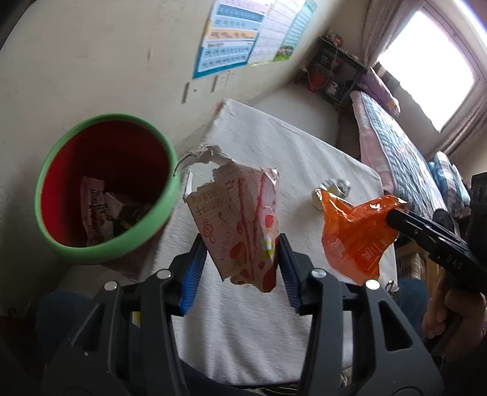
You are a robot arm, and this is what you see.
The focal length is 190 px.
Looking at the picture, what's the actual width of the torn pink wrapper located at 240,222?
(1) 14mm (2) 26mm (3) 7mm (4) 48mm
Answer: 4
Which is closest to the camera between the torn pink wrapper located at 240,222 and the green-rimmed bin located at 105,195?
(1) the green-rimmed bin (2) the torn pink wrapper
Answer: 2
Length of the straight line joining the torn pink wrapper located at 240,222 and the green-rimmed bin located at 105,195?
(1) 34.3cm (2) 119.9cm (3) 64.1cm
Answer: 1
